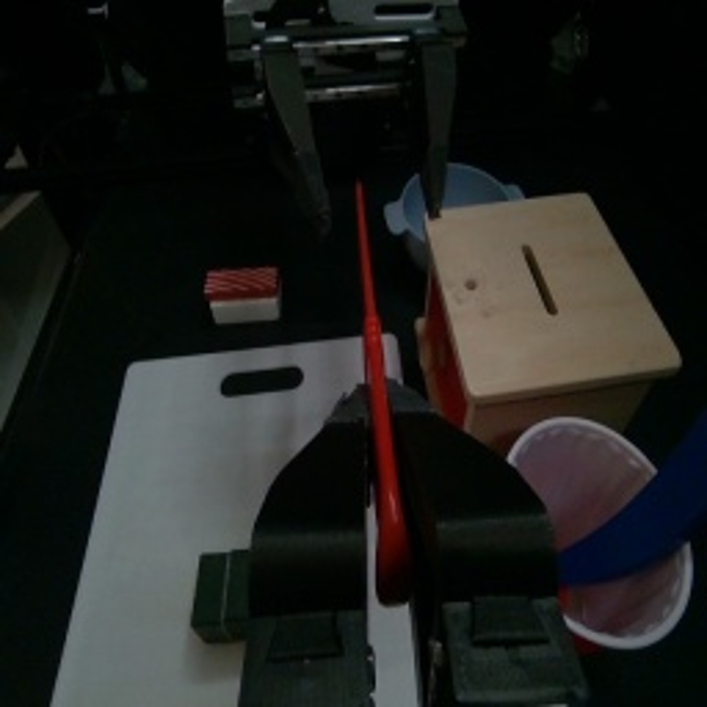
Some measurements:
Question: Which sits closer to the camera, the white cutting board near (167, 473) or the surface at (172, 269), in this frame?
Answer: The white cutting board near (167, 473).

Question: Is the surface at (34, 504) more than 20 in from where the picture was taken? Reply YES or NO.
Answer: NO.

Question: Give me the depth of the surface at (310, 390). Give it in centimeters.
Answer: 40.1 cm.

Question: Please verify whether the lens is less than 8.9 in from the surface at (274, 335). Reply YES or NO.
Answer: NO.

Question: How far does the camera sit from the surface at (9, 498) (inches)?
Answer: 13.9 in.

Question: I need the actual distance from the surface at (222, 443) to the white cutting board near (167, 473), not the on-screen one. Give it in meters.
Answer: 0.048 m.

